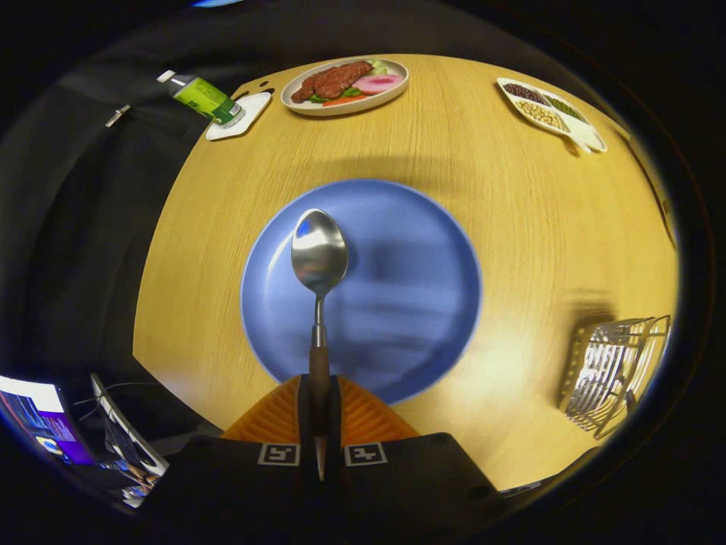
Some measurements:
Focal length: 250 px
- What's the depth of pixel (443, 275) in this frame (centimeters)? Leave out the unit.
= 18.9
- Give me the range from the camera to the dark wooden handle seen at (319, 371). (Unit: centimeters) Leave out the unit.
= 12.7
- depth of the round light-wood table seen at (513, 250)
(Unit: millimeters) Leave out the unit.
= 182
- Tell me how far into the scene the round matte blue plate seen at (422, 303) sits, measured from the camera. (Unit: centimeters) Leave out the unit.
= 18.9
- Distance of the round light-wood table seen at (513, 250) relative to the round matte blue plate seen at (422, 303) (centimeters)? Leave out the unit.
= 9.5
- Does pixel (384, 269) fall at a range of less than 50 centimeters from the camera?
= yep
